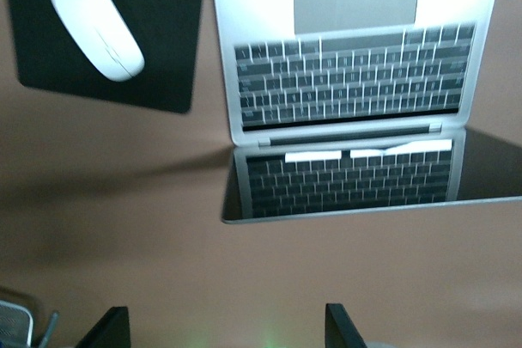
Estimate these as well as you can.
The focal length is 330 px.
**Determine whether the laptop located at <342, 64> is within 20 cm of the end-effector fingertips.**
no

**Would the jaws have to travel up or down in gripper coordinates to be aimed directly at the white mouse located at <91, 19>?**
To aim directly at the white mouse located at <91, 19>, the end effector must shift, in its own frame, up.

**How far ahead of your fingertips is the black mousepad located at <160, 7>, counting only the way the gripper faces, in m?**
Something like 0.219 m.

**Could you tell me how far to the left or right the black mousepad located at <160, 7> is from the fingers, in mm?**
88 mm left to line up with the black mousepad located at <160, 7>.

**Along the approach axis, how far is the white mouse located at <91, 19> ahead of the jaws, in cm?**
Looks like 20.2 cm.

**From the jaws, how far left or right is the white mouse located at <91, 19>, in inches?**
6.2 in left, more or less.

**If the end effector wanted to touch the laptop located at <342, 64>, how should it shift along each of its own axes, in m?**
In the end effector's own frame, reaching the laptop located at <342, 64> takes a move of 0.117 m right, 0.184 m up and 0.239 m forward.

